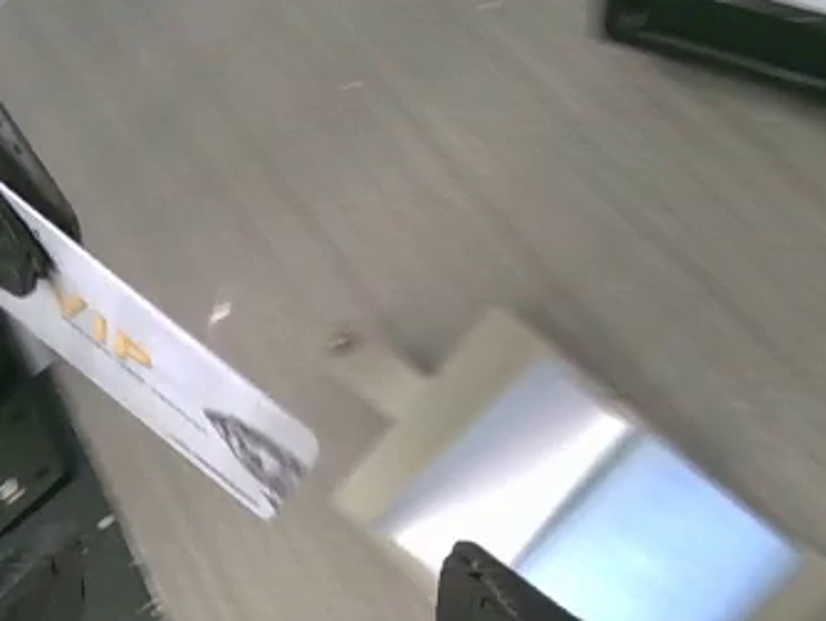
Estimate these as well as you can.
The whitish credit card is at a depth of 18.4 centimeters.
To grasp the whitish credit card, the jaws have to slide left.
